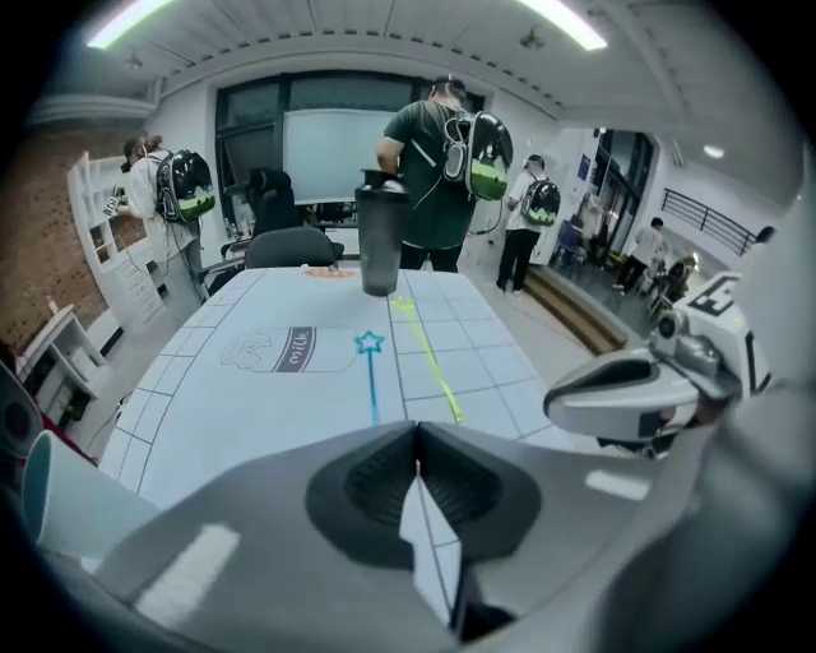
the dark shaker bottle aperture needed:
74 mm
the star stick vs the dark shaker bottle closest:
The star stick
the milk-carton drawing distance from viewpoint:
233 mm
